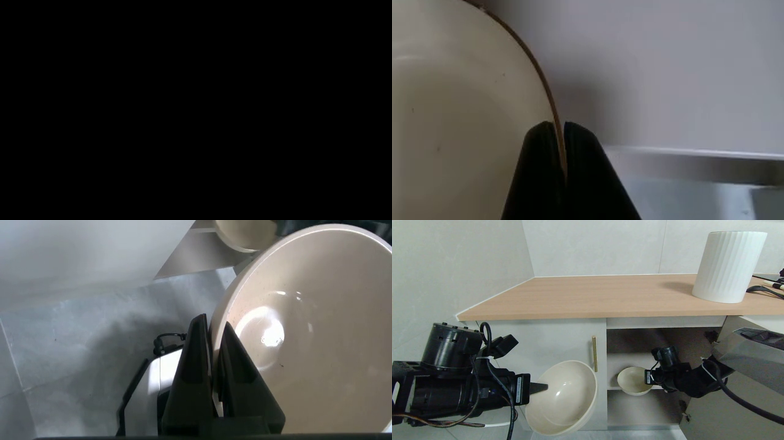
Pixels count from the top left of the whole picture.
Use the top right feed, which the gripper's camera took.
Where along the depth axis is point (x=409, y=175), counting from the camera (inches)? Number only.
6.1
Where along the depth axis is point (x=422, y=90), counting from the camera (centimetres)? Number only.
16.1
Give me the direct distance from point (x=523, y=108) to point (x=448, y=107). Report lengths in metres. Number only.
0.036
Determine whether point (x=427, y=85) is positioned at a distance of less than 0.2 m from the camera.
yes
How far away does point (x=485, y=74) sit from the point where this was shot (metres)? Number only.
0.159
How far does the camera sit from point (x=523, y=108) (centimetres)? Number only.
15.3
